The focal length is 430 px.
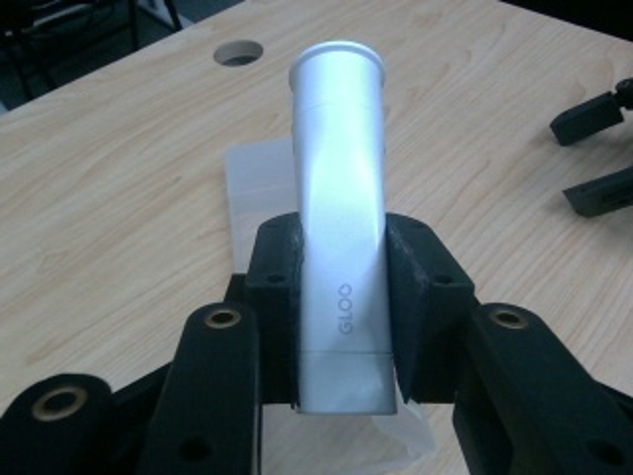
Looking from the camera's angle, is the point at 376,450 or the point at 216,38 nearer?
the point at 376,450

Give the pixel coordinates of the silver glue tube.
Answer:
(341, 198)

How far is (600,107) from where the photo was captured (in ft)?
0.957

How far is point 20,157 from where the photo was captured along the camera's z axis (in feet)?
1.076

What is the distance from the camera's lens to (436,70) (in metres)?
0.383

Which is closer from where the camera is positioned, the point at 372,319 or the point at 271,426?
the point at 372,319

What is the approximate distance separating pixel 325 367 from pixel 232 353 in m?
0.033

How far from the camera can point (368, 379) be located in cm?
9.0

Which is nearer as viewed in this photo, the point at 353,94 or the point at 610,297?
the point at 353,94

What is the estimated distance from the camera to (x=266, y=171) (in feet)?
0.945

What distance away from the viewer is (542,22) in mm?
427

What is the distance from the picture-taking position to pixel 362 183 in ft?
0.345

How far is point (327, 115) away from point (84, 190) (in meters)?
0.256

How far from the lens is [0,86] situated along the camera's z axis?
137.6cm

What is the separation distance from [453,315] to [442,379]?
1.4cm

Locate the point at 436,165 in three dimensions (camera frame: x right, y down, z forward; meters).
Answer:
(0.085, -0.052, 0.310)

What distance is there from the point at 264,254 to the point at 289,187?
20.6 centimetres

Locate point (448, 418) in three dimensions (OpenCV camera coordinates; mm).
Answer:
(62, 86, 205)
